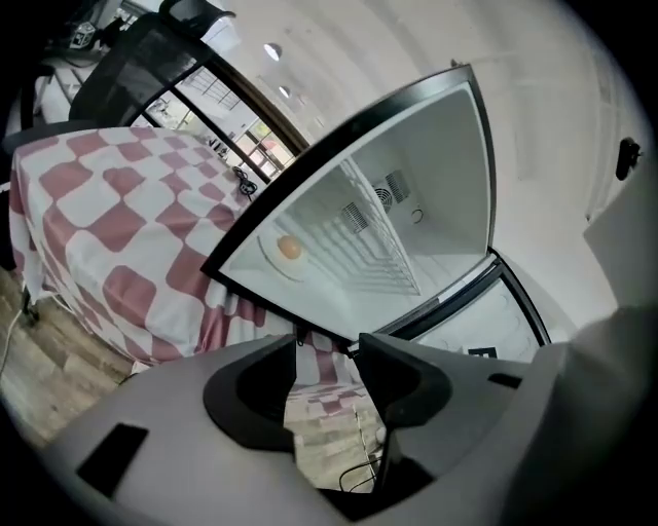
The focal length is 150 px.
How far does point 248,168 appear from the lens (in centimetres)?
56.8

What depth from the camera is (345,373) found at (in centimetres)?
34.1

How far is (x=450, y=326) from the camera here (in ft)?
0.893

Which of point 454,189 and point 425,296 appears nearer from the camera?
point 454,189

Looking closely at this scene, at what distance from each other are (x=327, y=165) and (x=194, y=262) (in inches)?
9.27

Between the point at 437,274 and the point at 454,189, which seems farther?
the point at 437,274

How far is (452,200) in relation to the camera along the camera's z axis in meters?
0.282

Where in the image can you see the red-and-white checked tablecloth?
[92, 226]

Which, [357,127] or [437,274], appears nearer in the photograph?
[357,127]

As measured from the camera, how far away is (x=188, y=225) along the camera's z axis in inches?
8.57

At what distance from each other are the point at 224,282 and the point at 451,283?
17.96 inches

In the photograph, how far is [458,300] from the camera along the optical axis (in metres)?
0.283

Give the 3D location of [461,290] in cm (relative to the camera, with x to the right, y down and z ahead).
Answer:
(30.1, 6.7, 28.8)

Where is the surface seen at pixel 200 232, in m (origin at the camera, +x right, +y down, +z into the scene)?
(-0.235, -0.052, 0.236)

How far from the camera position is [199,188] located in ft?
0.936

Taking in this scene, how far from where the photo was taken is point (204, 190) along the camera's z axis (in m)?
0.295

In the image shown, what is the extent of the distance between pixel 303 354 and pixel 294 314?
8.9cm

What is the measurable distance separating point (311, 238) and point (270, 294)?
20.9 cm
